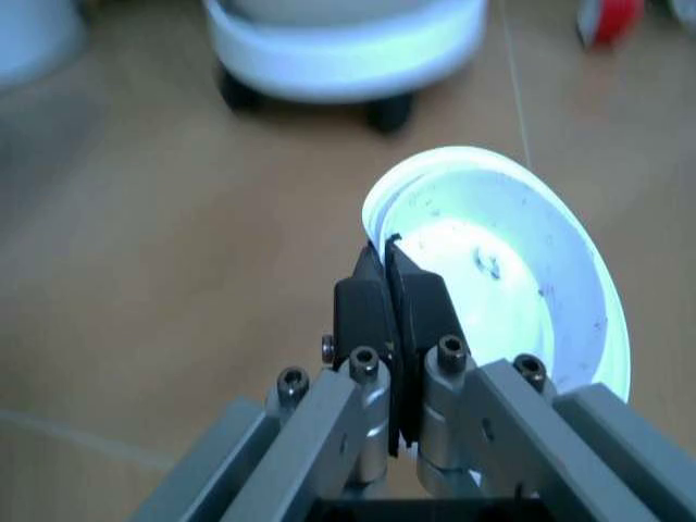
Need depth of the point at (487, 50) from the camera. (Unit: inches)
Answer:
Looks like 24.7 inches.
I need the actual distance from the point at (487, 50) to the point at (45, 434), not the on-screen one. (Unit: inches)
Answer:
28.6 inches or so.
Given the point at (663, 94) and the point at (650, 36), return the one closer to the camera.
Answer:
Going with the point at (663, 94).
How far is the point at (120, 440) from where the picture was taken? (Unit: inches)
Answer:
Close to 11.3 inches.
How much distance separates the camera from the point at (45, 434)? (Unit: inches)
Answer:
Roughly 11.7 inches.
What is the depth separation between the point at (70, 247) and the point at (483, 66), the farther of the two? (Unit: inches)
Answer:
Approximately 6.8 inches.
